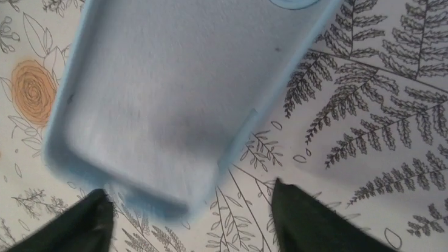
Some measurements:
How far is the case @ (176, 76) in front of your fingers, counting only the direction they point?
Around 0.040 meters
